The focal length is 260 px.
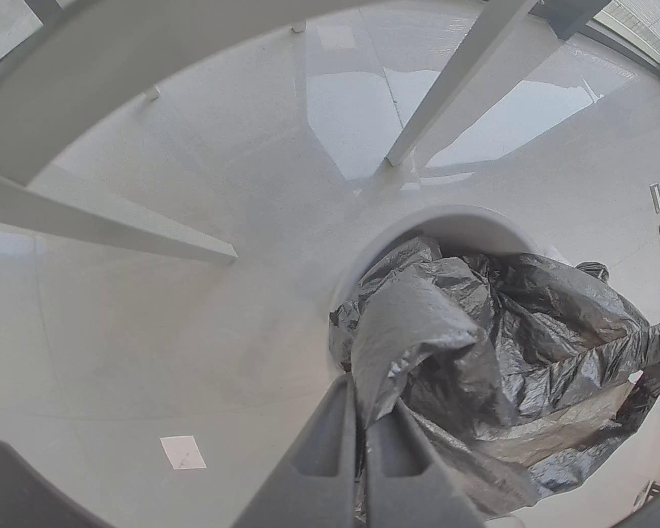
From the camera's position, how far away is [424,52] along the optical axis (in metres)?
0.46

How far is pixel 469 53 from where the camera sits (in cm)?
17.5

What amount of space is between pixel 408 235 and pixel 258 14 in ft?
0.54

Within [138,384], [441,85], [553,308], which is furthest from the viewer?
[138,384]

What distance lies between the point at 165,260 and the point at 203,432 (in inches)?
11.90

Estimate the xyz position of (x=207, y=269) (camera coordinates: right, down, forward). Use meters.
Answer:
(-0.199, 0.011, 0.409)

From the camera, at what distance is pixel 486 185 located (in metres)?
0.46

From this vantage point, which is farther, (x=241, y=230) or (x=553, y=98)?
(x=553, y=98)

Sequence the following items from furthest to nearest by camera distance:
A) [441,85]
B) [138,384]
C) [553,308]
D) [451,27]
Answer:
[451,27]
[138,384]
[441,85]
[553,308]

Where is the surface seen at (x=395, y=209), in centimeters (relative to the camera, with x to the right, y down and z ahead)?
(11.4, -9.4, 44.0)

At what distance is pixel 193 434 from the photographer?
39.6 cm

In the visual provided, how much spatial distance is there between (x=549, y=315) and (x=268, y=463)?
486 millimetres

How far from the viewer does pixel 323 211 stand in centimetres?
42.8

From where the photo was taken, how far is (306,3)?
69 millimetres

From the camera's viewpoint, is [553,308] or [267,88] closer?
[553,308]

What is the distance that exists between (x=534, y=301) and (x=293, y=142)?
1.377 ft

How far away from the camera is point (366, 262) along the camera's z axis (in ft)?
0.60

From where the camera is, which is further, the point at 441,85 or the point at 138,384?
the point at 138,384

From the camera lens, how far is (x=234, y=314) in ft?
1.35

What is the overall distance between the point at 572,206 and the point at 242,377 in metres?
0.81

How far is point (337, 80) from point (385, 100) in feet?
0.34

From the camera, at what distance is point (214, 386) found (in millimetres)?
403

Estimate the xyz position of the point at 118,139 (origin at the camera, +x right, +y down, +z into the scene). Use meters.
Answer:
(-0.416, -0.227, 0.397)
